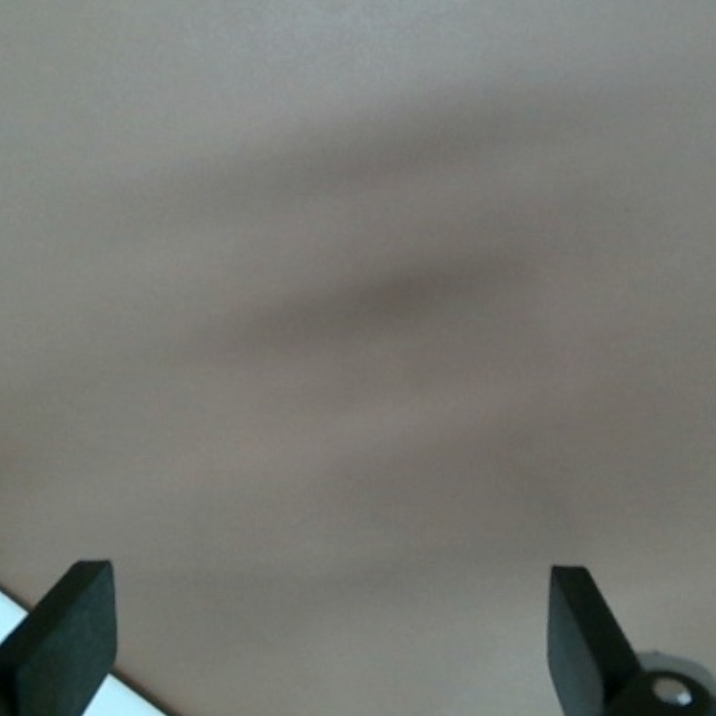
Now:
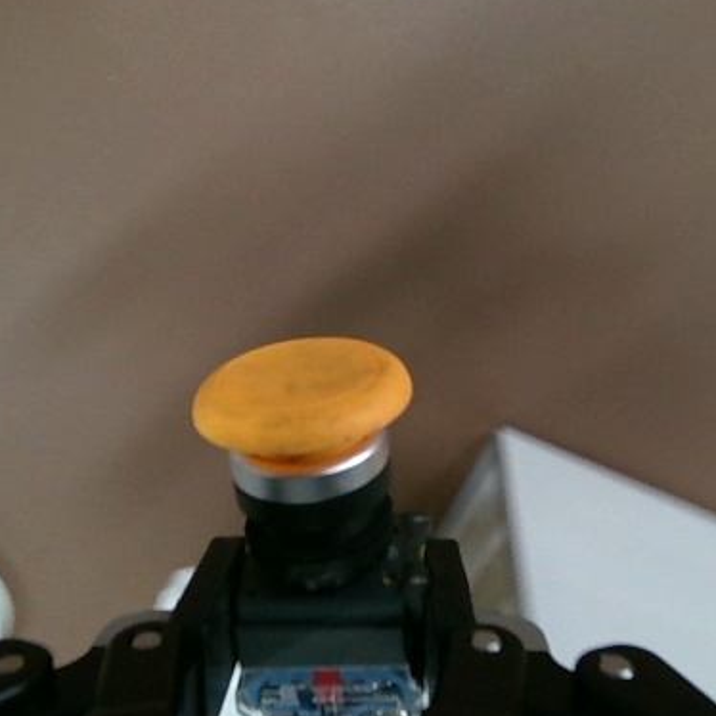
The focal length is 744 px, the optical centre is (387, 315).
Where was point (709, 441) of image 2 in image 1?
[192, 662]
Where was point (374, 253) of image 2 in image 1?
out of view
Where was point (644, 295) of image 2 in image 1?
[156, 513]
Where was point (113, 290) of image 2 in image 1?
out of view
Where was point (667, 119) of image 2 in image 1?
[211, 365]
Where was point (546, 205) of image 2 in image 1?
[77, 398]
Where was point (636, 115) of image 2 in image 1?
[183, 351]
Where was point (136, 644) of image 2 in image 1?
on the gripper
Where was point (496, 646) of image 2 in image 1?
on the gripper
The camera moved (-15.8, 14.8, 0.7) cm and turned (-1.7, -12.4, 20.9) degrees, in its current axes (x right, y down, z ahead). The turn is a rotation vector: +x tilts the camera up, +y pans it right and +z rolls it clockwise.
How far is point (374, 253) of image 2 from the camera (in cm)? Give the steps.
In image 1: out of view, so can't triangulate
Depth ≈ 47.7 cm
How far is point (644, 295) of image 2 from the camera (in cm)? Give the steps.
In image 1: (156, 513)
Lens distortion: small
Corrected for the turn = (156, 513) rotated by (1.7, 12.4, -20.9) degrees = (399, 522)
Shift in x = 399 - 644 = -245 px
Pixels from centre = 399 - 387 = 12 px
Depth = (focal length · move right - pixels from centre · move ahead) / shift = (744 · (-15.8) - 12 · 0.7) / (-245) = (-11755.2 - 8.4) / (-245) = -11763.6 / (-245) = 48.0 cm
